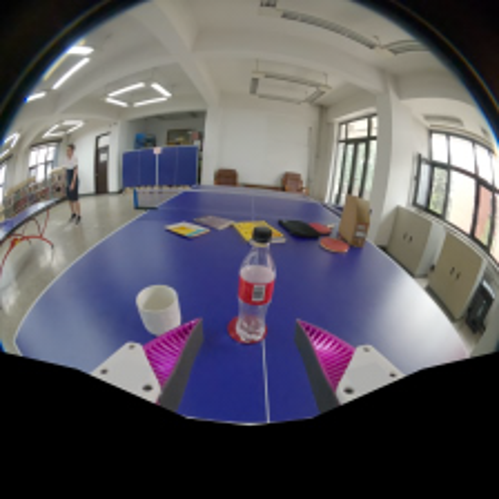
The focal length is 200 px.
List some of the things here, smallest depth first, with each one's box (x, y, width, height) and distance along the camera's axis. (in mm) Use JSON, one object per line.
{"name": "clear plastic bottle", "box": [236, 227, 40, 116], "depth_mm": 312}
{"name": "white cup", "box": [136, 285, 44, 51], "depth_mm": 327}
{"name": "brown cardboard box", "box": [339, 196, 31, 51], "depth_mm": 927}
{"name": "red table tennis paddle", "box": [319, 238, 31, 16], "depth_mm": 927}
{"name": "yellow book", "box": [234, 221, 51, 22], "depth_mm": 1001}
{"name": "black pouch", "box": [278, 221, 45, 17], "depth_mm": 1093}
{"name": "red table tennis paddle", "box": [307, 223, 25, 13], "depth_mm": 1134}
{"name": "brown chair", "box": [214, 169, 24, 16], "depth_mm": 5708}
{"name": "brown chair", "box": [283, 172, 24, 22], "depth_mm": 5970}

